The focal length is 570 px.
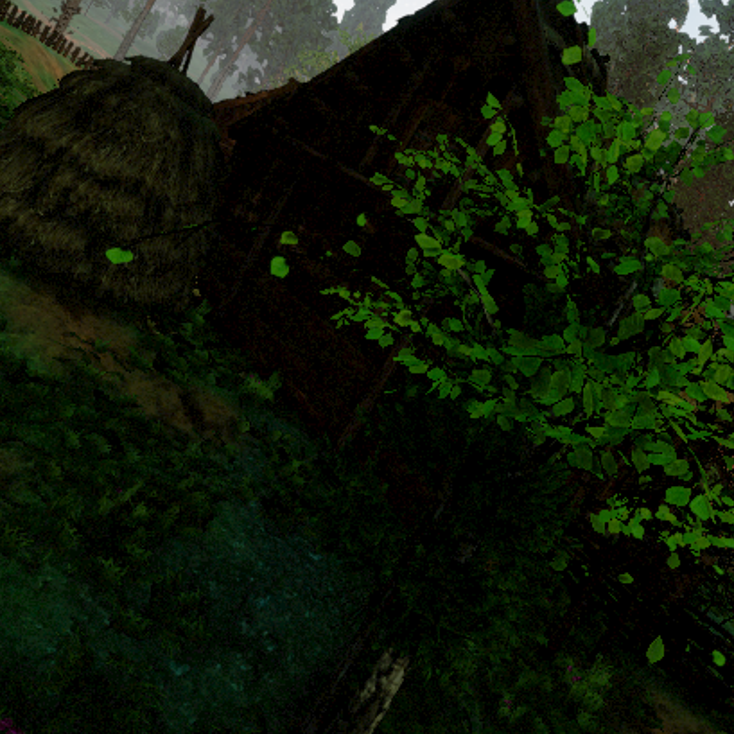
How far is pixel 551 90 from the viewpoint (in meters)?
7.05

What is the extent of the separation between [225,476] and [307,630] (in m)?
2.02

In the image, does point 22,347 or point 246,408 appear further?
point 246,408

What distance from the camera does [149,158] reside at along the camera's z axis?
301 inches

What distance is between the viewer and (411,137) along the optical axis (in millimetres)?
9221

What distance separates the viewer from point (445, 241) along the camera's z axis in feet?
14.5

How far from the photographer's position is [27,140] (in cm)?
738

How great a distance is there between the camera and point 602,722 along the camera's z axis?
6.07 m

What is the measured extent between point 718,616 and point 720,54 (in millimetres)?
72856

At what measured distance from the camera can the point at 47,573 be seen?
4.49 metres

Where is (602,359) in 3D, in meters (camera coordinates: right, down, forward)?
(0.86, -0.03, 2.02)

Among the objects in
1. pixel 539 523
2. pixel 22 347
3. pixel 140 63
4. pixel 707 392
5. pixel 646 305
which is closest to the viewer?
pixel 646 305

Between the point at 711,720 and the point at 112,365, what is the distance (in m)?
8.36

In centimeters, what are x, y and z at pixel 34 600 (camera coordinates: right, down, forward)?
(-218, 152, 427)

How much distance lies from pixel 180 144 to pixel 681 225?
46.9 feet

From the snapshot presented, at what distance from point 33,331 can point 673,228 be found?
1444cm

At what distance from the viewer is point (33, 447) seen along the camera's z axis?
5.43m

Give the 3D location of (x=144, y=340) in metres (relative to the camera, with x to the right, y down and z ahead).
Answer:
(-2.88, -0.41, 7.94)

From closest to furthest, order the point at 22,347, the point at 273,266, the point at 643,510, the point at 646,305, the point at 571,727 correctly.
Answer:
the point at 646,305 < the point at 273,266 < the point at 643,510 < the point at 571,727 < the point at 22,347

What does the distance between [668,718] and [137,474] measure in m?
6.51

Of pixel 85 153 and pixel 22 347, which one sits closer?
pixel 22 347

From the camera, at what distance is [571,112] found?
2519 millimetres

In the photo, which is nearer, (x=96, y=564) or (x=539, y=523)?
(x=539, y=523)
